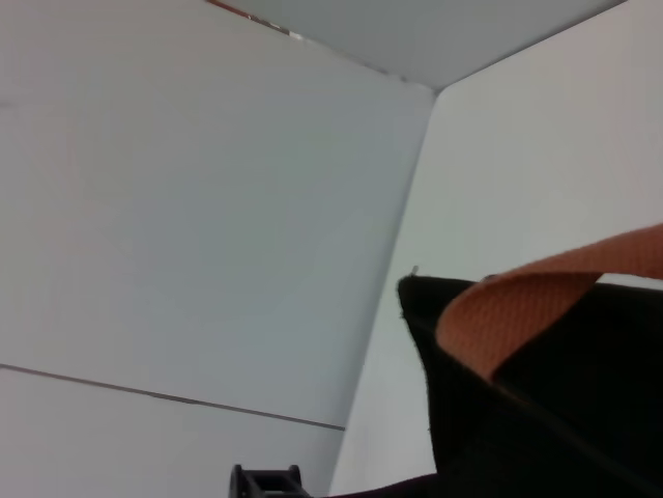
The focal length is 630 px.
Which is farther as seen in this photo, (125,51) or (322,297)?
(322,297)

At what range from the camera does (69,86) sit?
621 millimetres

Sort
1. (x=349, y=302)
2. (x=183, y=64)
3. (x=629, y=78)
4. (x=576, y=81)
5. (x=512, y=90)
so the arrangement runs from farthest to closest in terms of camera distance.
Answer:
(x=349, y=302) → (x=183, y=64) → (x=512, y=90) → (x=576, y=81) → (x=629, y=78)

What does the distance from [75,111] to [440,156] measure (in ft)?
1.228

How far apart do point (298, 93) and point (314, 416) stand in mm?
368

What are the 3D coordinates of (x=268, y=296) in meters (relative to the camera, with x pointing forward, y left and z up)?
(0.701, 0.078, -0.051)

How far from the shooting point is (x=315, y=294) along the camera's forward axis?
2.357 ft

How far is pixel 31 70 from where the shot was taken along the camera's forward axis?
0.609m

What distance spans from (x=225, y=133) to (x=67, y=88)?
0.157 metres

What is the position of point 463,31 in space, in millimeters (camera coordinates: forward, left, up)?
(584, -116, 202)

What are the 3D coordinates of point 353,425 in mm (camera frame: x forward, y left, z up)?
(669, -16, -186)

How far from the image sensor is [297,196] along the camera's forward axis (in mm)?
704

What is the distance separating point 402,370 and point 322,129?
28.5 cm

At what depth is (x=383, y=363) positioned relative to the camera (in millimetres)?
646

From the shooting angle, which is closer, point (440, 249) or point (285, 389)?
point (440, 249)

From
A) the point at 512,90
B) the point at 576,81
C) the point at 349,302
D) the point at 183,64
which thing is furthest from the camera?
the point at 349,302

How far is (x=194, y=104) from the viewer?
2.174ft

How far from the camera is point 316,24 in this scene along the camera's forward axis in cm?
65.1

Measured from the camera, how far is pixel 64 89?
620 mm

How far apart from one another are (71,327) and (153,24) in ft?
1.043

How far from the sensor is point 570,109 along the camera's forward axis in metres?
0.487

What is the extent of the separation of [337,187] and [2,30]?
364mm

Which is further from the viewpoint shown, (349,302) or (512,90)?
(349,302)
